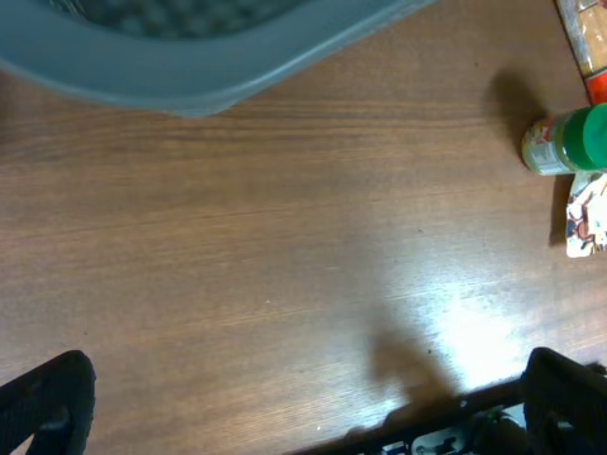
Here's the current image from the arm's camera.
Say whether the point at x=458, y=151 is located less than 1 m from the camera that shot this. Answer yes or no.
Yes
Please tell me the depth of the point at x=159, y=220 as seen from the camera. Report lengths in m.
0.38
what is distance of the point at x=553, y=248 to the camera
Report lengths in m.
0.49
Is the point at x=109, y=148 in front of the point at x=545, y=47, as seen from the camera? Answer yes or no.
Yes
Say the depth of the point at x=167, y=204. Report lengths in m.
0.38
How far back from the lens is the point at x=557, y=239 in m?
0.49
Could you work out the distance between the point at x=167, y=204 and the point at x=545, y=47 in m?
0.47
